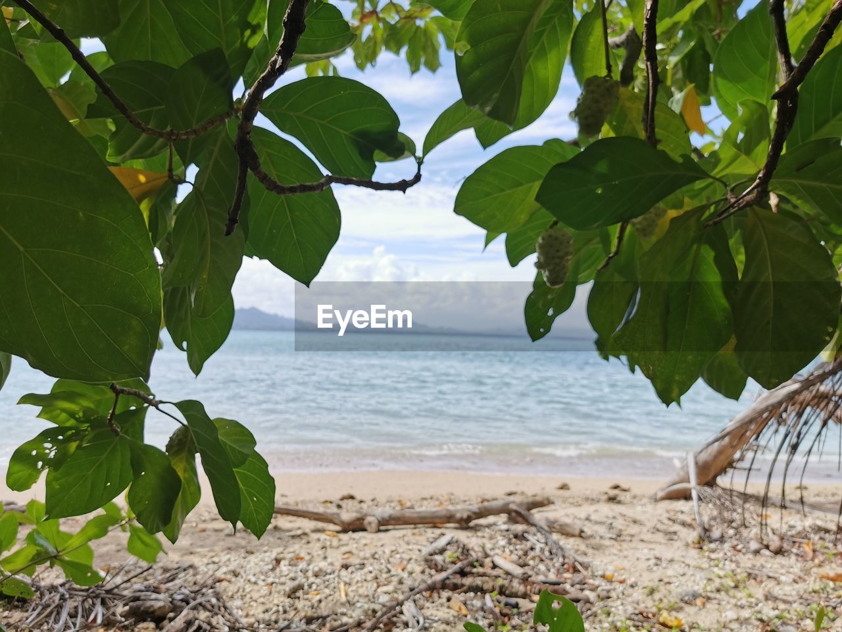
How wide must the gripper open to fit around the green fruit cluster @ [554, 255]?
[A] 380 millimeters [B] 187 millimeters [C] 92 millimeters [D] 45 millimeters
D
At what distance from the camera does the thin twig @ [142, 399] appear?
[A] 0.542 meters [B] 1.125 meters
B
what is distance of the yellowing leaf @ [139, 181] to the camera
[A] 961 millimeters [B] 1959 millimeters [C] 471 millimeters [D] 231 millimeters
A
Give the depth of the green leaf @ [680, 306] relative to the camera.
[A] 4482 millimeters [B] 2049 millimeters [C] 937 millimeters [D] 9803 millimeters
C
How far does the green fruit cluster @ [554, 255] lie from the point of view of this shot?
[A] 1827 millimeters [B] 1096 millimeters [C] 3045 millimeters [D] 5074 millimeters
B
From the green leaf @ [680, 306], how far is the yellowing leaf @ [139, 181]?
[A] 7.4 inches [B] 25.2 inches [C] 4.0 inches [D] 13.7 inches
B
